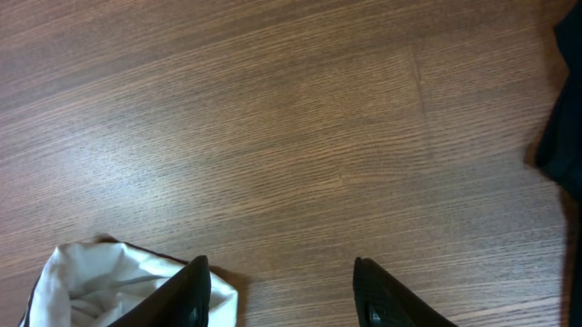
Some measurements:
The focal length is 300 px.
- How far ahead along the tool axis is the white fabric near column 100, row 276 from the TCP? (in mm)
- 127mm.
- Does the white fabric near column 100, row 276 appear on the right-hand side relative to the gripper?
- No.
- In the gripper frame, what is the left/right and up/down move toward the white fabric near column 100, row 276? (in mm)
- 173mm left, 136mm down.
